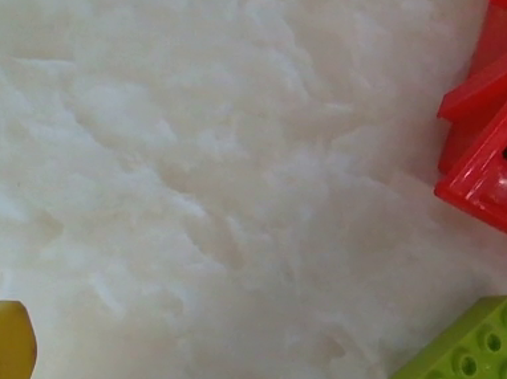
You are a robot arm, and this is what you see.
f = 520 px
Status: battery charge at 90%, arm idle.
1. For the fingertips to meet the lime green lego seen at (466, 374), what sideways, vertical and forward/back shift is required? (Unit: centimetres)
Move the gripper 7.0 cm right, 10.3 cm down and 7.7 cm forward.
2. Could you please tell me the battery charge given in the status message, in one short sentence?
The battery charge is 90%.
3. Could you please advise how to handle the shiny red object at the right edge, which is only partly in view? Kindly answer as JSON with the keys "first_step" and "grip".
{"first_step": "move the camera to see the whole object", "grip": "gentle but firm, on opposite sides"}
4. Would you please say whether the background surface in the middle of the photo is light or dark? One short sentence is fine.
The background surface is light.
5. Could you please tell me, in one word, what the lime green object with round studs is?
Brick
